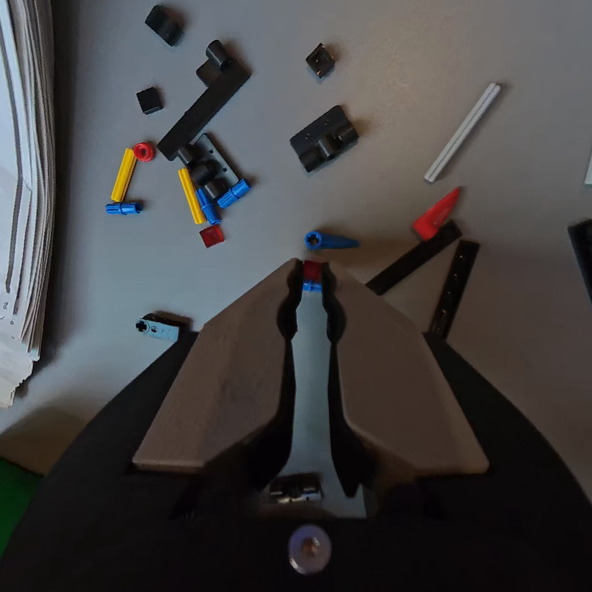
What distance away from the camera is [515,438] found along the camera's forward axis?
0.218 ft

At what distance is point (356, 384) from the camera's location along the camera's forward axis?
79mm

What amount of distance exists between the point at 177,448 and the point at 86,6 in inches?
6.99

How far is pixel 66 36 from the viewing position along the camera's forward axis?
0.154 metres

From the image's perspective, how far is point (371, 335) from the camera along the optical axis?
0.093 metres

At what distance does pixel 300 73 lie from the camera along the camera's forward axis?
0.467 feet

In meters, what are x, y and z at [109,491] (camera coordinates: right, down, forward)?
(-0.031, 0.033, 0.062)

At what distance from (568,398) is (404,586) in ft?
0.492

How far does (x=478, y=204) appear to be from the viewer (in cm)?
14.1

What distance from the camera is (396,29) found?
13.3 centimetres

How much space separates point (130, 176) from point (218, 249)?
4.8 cm

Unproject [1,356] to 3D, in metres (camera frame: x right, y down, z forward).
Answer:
(-0.142, 0.030, 0.182)

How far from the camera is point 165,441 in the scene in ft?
0.227

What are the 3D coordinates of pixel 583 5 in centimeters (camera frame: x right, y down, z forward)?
(10.1, -10.1, 12.2)

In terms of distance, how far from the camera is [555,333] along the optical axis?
0.146 metres

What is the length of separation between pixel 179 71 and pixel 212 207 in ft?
0.181
